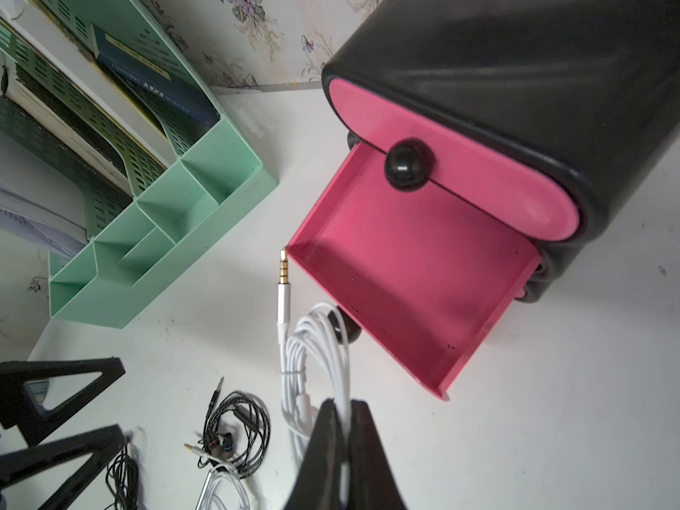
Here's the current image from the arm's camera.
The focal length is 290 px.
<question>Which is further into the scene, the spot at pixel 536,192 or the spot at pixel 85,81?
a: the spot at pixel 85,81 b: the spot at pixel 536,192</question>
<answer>a</answer>
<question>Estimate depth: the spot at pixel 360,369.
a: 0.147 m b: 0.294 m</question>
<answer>b</answer>
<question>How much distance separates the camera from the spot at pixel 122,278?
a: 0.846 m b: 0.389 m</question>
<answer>b</answer>
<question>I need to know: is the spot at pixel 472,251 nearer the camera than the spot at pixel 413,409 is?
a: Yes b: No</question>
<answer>a</answer>
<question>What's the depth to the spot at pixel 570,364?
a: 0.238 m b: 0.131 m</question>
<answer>a</answer>
